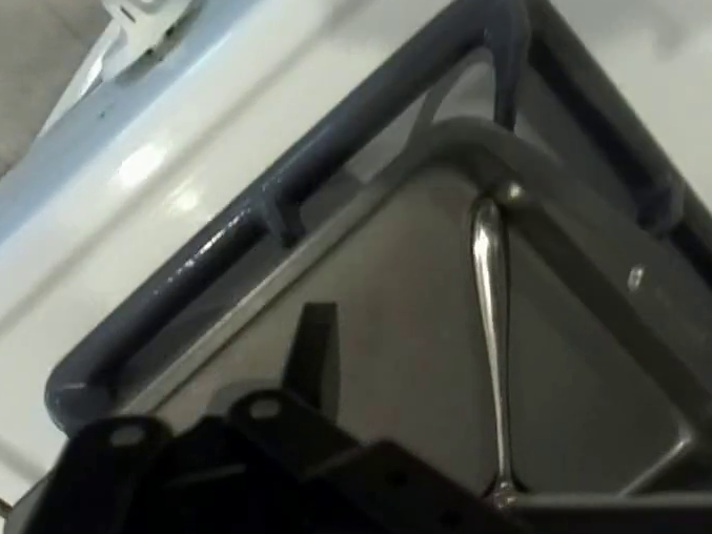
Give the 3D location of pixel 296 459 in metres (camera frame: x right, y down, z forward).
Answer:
(-0.008, 0.025, 0.103)

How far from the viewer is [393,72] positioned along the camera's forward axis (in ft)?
0.954

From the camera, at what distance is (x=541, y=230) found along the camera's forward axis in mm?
278

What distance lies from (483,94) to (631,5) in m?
0.068

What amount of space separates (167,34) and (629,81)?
18.8cm

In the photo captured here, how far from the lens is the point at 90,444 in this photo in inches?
4.30

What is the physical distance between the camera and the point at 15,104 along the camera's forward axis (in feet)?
3.713

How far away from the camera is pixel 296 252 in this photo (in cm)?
28.8

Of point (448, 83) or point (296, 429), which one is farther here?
point (448, 83)

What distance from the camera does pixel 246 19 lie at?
11.01 inches

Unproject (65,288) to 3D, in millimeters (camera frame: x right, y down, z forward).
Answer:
(-114, 8, 313)

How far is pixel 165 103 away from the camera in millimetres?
288

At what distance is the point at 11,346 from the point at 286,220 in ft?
0.407

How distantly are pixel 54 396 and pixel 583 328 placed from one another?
219mm

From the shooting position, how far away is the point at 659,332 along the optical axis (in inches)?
10.24

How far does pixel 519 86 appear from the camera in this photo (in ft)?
0.929

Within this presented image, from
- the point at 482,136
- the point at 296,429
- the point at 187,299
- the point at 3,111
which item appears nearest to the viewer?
the point at 296,429

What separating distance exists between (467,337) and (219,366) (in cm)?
9.9

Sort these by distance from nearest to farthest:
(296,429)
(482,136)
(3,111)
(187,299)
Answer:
(296,429)
(482,136)
(187,299)
(3,111)

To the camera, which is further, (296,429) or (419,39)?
(419,39)

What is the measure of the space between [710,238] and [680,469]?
0.346ft

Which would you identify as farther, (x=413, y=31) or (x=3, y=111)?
(x=3, y=111)

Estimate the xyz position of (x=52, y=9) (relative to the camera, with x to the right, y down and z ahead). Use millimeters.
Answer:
(-417, -356, 1078)
